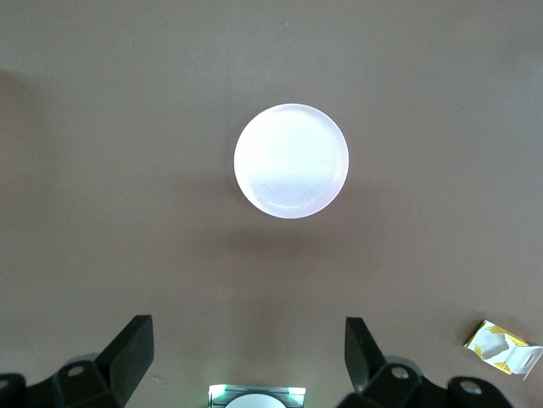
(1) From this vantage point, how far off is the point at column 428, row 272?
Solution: It's roughly 60.3 centimeters from the lens.
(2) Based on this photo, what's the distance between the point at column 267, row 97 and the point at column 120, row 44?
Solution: Around 23.9 centimeters.
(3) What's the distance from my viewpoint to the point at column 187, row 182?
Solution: I'd say 55.4 centimeters.
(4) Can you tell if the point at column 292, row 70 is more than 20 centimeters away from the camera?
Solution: Yes.
